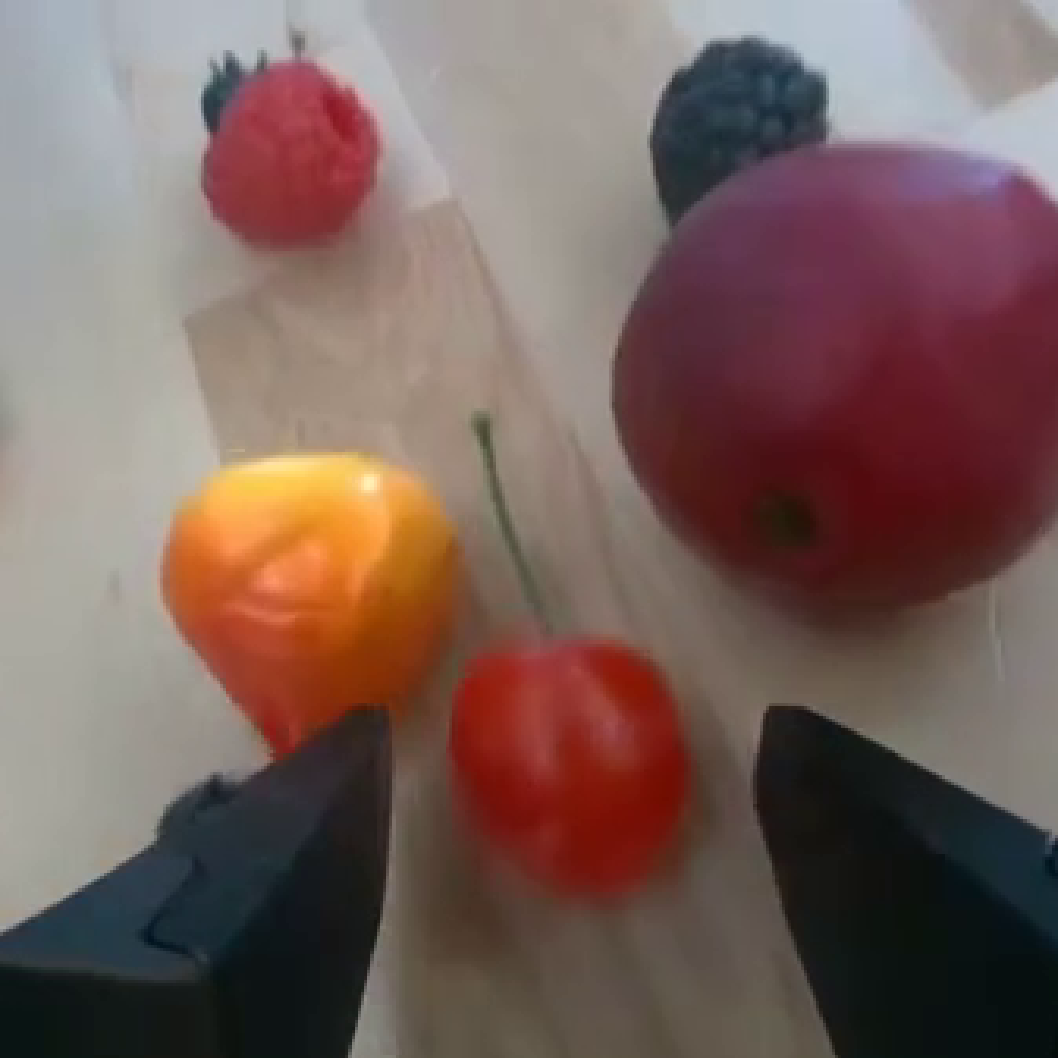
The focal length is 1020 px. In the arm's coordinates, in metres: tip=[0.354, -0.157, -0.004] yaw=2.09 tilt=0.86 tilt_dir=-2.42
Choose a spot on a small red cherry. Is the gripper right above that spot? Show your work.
Small red cherry: at (563, 764)
Going straight down, the gripper lands at: (597, 751)
Offset right in the image ≈ -0.002 m
Offset up in the image ≈ -0.003 m
Image right, in the arm's axes = (cos(yaw), sin(yaw)) = (cos(2.09), sin(2.09)) = (-0.496, 0.868)
Image up, in the arm's axes = (-sin(yaw), cos(yaw)) = (-0.868, -0.496)
Move = offset right * image right + offset up * image up = -0.002 * (-0.496, 0.868) + (-0.003) * (-0.868, -0.496) = (0.004, 0.000) m
New position = tip + move = (0.354, -0.157) + (0.004, 0.000) = (0.358, -0.157) m
Distance to move = sqrt(0.004^2 + 0.000^2) = 0.004 m
Lined up (within 0.02 m)? 0.004 < 0.02, so yes
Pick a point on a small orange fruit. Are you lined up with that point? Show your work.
Small orange fruit: at (306, 588)
Going straight down, the gripper lands at: (597, 751)
Offset right in the image ≈ -0.025 m
Offset up in the image ≈ 0.012 m
Image right, in the arm's axes = (cos(yaw), sin(yaw)) = (cos(2.09), sin(2.09)) = (-0.496, 0.868)
Image up, in the arm's axes = (-sin(yaw), cos(yaw)) = (-0.868, -0.496)
Move = offset right * image right + offset up * image up = -0.025 * (-0.496, 0.868) + 0.012 * (-0.868, -0.496) = (0.002, -0.028) m
New position = tip + move = (0.354, -0.157) + (0.002, -0.028) = (0.356, -0.185) m
Distance to move = sqrt(0.002^2 + (-0.028)^2) = 0.028 m
Lined up (within 0.02 m)? 0.028 >= 0.02, so no
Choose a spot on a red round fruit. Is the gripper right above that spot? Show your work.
Red round fruit: at (868, 372)
Going straight down, the gripper lands at: (597, 751)
Offset right in the image ≈ 0.030 m
Offset up in the image ≈ 0.022 m
Image right, in the arm's axes = (cos(yaw), sin(yaw)) = (cos(2.09), sin(2.09)) = (-0.496, 0.868)
Image up, in the arm's axes = (-sin(yaw), cos(yaw)) = (-0.868, -0.496)
Move = offset right * image right + offset up * image up = 0.030 * (-0.496, 0.868) + 0.022 * (-0.868, -0.496) = (-0.034, 0.015) m
New position = tip + move = (0.354, -0.157) + (-0.034, 0.015) = (0.320, -0.142) m
Distance to move = sqrt((-0.034)^2 + 0.015^2) = 0.037 m
Lined up (within 0.02 m)? 0.037 >= 0.02, so no
